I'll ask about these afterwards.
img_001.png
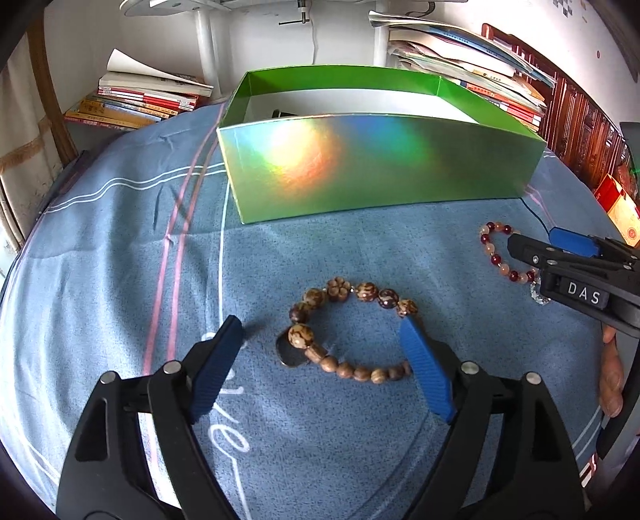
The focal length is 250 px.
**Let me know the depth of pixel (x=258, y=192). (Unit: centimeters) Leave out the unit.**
14.5

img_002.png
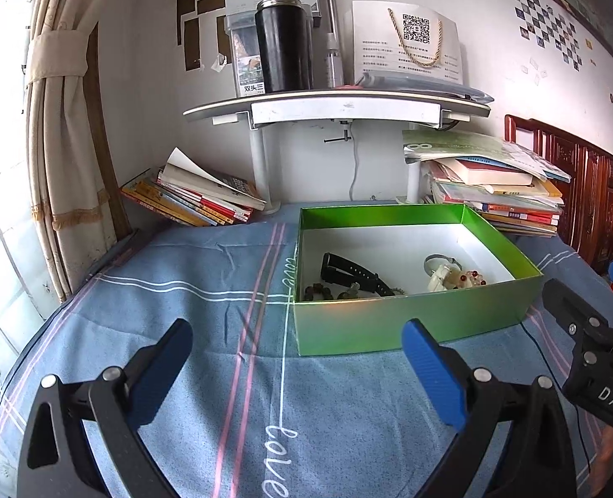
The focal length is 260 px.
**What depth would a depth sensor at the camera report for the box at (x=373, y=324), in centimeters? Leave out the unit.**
21.3

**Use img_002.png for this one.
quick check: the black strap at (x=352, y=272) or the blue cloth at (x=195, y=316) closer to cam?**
blue cloth

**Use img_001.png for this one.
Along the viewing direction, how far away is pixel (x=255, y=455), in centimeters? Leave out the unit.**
7.9

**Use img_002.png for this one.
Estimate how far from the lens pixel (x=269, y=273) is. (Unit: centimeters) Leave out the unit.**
36.4

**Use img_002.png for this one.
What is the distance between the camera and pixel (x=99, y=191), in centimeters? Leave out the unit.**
36.0

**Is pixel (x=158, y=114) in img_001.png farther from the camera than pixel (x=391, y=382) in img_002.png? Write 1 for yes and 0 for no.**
1

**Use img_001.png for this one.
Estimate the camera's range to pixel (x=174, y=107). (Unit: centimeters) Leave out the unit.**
31.9

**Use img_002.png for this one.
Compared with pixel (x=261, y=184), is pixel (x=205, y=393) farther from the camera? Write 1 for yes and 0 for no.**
0

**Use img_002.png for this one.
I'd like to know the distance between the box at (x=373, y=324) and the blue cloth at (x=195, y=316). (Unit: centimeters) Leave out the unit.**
20.8

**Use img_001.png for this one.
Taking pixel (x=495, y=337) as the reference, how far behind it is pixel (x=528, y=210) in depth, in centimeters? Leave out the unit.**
7.1

